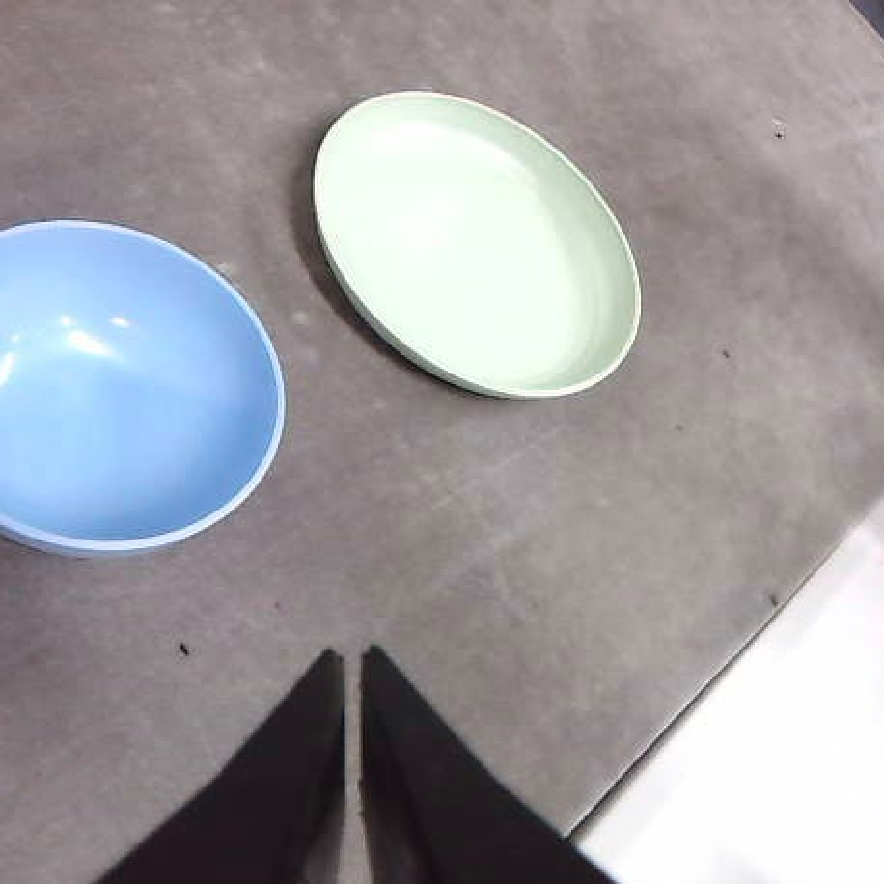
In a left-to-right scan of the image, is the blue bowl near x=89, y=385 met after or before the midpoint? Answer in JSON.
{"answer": "before"}
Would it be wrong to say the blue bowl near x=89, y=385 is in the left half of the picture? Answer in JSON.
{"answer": "no"}
